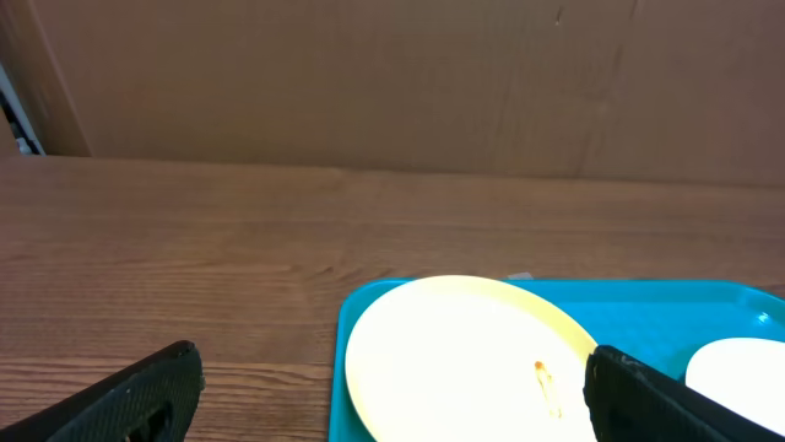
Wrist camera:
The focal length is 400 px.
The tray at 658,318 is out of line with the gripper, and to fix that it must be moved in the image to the left.
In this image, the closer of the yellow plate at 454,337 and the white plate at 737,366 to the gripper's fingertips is the yellow plate.
